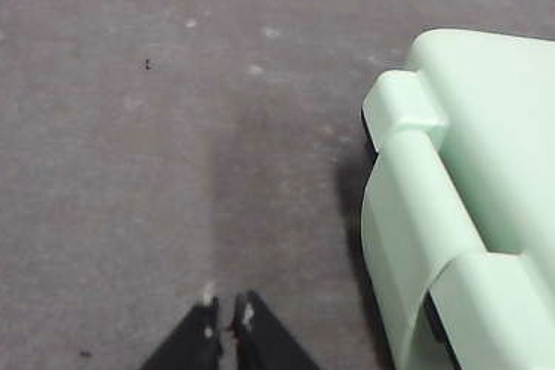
**Question:** Measured only along the gripper's pointing direction, how far away from the fingertips is the mint-green griddle at 530,228?
A) 8.7 cm B) 41.3 cm C) 4.0 cm D) 19.0 cm
**Answer:** A

**Question:** How far to the side of the end effector does the mint-green griddle at 530,228 lie?
A) 9.4 cm right B) 9.4 cm left
**Answer:** A

